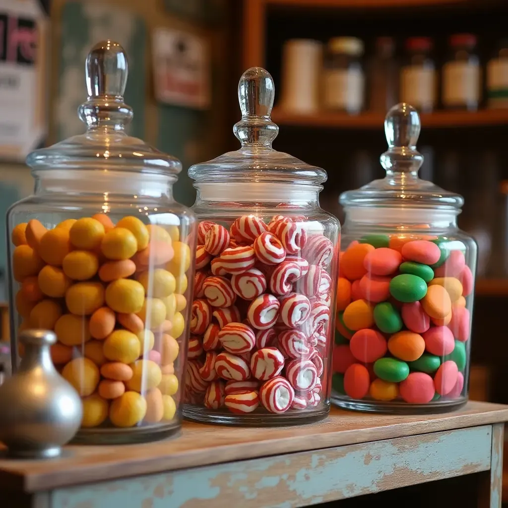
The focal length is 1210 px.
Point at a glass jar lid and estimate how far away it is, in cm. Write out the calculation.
Location: (104, 125)
Edge pixels: (104, 168), (107, 41)
Span in pixels = √((107 − 104)² + (168 − 41)²) = 127 px
True span ≈ 9.6 cm
Depth = focal length × true span / span in pixels = 1210 × 9.6 / 127 = 91.5 cm
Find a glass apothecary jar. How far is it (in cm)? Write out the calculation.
Location: (107, 266)
Edge pixels: (89, 53), (123, 440)
Span in pixels = √((123 − 89)² + (440 − 53)²) = 388 px
True span ≈ 28.1 cm
Depth = focal length × true span / span in pixels = 1210 × 28.1 / 388 = 87.6 cm
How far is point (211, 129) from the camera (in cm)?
225.2
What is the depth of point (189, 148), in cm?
220.4
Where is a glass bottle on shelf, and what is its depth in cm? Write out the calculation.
Location: (462, 73)
Edge pixels: (461, 108), (464, 33)
Span in pixels = √((464 − 461)² + (108 − 33)²) = 75 px
True span ≈ 12.9 cm
Depth = focal length × true span / span in pixels = 1210 × 12.9 / 75 = 208.1 cm
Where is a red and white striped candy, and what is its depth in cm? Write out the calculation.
Location: (263, 312)
Edge pixels: (254, 327), (273, 295)
Span in pixels = √((273 − 254)² + (327 − 295)²) = 37 px
True span ≈ 2.9 cm
Depth = focal length × true span / span in pixels = 1210 × 2.9 / 37 = 94.8 cm
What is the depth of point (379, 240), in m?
1.058
